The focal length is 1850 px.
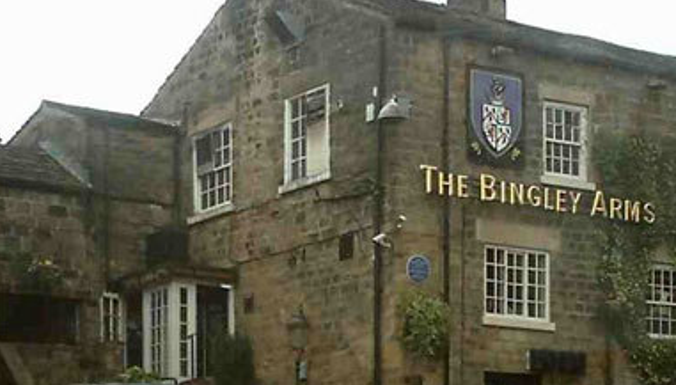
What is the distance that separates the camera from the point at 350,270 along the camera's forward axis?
3357 cm

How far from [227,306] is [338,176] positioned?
4.24 m

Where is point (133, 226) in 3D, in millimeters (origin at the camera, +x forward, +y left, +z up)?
(38140, 4203, -694)

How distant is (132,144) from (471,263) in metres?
8.69

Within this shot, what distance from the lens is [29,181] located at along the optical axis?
36.2m

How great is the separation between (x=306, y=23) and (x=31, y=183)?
20.4 feet

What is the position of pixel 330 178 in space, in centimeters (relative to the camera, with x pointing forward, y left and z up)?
(3441, 13, 26)

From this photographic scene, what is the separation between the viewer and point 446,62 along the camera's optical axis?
3398 centimetres

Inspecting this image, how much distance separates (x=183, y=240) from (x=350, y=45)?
6.55 meters

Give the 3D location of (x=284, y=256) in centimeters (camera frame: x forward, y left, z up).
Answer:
(3543, 102, -122)

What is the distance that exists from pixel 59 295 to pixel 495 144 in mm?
9162

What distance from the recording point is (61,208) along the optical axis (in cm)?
3687

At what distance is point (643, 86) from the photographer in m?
36.6

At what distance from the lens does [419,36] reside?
3362 centimetres

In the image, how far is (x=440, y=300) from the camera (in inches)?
1294

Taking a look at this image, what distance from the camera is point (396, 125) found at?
3306 cm

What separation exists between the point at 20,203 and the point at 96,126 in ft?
9.08

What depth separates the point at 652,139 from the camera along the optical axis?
3642cm
